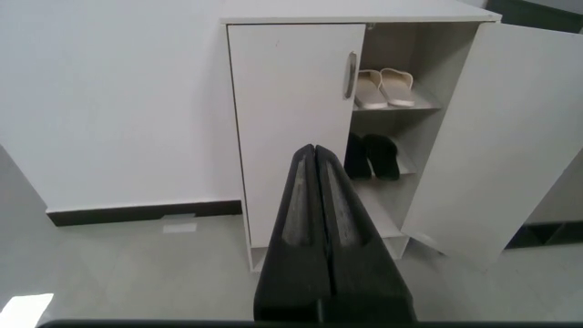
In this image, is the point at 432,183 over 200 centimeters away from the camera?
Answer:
No
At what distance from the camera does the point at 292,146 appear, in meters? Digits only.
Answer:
0.615
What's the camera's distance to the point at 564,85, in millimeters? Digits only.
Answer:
489
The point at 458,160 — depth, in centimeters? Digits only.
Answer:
64.8
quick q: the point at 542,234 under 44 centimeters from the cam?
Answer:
No
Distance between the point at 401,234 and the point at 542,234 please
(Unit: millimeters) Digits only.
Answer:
487
